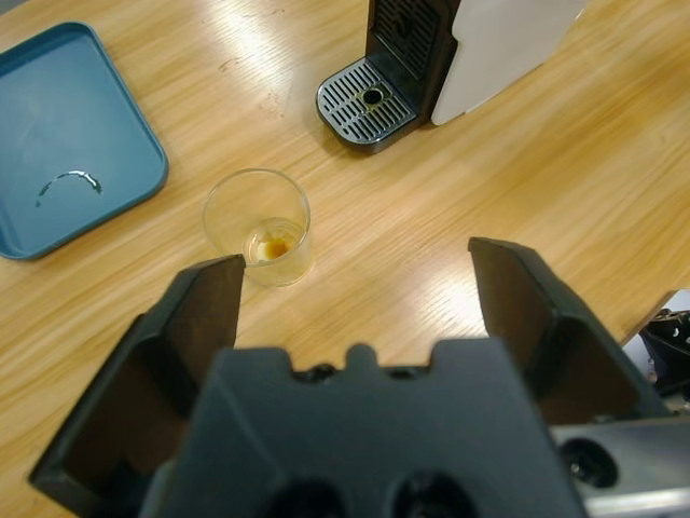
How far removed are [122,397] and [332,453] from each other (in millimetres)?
51

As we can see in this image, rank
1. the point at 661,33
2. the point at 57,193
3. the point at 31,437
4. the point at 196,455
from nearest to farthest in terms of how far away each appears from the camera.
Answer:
the point at 196,455 < the point at 31,437 < the point at 57,193 < the point at 661,33

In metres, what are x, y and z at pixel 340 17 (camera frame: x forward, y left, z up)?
(0.360, 0.014, 0.297)

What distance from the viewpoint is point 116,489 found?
60 millimetres

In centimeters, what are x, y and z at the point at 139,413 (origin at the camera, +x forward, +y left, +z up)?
(7.1, 4.7, -3.0)

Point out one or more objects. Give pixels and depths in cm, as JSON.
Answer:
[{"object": "tumbler", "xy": [259, 227], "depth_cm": 29.9}]

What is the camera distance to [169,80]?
1.082ft

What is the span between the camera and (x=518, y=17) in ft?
0.80

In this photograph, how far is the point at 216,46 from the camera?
0.34 metres

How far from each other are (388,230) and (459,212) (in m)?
0.07

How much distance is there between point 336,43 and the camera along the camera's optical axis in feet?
1.15

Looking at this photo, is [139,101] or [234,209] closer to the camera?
[234,209]

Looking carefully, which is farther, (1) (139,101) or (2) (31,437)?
(1) (139,101)

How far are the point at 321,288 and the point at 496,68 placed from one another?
0.855 ft

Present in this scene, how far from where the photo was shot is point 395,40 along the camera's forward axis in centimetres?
27.0

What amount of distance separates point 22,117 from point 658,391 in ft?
2.17

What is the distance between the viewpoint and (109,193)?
296mm

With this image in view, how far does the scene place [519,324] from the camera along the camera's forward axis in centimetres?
8.9
